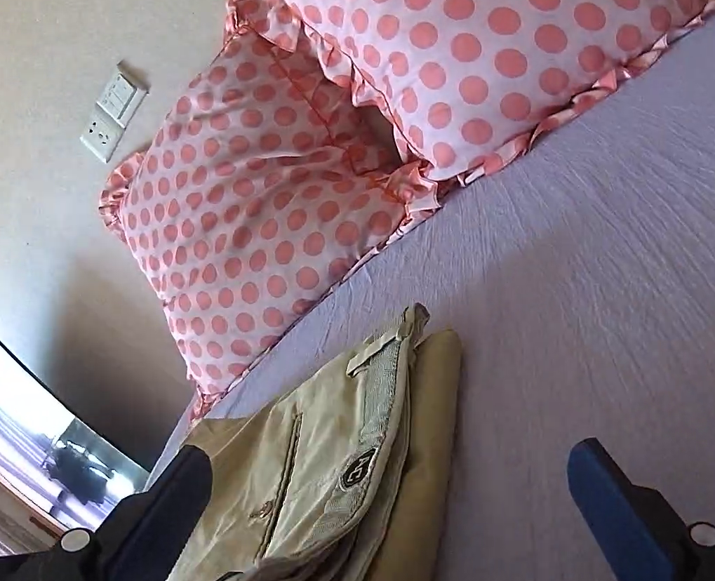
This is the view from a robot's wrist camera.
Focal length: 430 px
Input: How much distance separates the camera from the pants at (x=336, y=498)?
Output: Close to 161 millimeters.
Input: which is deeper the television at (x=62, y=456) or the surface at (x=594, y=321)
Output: That would be the television at (x=62, y=456).
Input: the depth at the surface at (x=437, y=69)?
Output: Estimated at 364 millimeters.
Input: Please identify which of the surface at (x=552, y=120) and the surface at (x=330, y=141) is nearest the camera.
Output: That would be the surface at (x=552, y=120).
